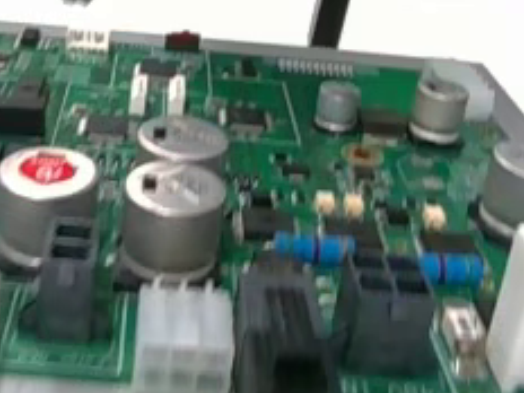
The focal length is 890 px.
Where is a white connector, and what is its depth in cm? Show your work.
Location: (175, 339)
Edge pixels: (136, 341), (233, 341)
Size in the image = 233 - 136 = 97 px
True size ≈ 1.4 cm
Depth = focal length * true size / size in the image = 890 * 1.4 / 97 = 12.8 cm
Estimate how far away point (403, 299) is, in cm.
13.7
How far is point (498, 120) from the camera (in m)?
0.235
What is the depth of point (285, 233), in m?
0.175
